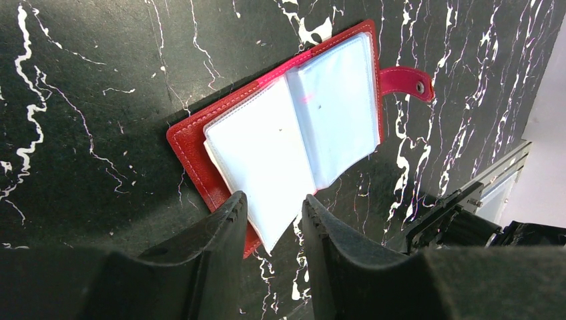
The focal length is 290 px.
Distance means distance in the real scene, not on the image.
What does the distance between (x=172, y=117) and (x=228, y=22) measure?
5.6 centimetres

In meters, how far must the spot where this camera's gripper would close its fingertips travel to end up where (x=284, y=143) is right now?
0.047

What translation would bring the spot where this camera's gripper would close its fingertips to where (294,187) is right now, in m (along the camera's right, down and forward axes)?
(0.014, -0.001, 0.052)

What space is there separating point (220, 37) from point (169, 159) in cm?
6.9

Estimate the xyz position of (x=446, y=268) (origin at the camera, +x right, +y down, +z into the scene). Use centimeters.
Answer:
(1.9, 1.2, 3.2)

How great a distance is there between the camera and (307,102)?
18.0 centimetres

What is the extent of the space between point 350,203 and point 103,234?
0.199 meters

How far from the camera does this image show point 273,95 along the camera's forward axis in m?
0.169

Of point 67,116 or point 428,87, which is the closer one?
point 67,116

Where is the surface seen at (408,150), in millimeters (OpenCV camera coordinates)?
(135, -13, 297)

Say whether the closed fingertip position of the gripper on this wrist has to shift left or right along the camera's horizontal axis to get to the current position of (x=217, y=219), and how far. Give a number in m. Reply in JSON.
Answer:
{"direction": "left", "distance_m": 0.019}

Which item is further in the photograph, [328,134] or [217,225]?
[328,134]

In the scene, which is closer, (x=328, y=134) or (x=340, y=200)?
(x=328, y=134)

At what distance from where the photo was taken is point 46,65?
0.364 ft

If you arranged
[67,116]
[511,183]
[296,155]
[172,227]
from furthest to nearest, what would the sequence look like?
1. [511,183]
2. [296,155]
3. [172,227]
4. [67,116]

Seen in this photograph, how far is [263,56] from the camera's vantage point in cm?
16.4

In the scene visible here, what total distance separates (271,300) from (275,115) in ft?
0.550

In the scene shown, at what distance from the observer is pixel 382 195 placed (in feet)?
0.983

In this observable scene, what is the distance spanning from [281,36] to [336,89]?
0.163 ft

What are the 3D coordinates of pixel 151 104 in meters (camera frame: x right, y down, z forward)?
(-0.061, -0.028, 0.139)

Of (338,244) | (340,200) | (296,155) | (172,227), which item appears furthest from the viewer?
(340,200)

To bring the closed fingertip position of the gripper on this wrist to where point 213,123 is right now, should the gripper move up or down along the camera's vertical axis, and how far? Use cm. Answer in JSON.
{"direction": "up", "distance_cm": 3.9}

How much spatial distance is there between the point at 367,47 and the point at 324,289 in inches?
6.64

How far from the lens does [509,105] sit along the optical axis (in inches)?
16.95

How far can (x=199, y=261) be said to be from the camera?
0.207 feet

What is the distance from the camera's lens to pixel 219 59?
0.150 m

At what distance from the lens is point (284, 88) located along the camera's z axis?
0.172 metres
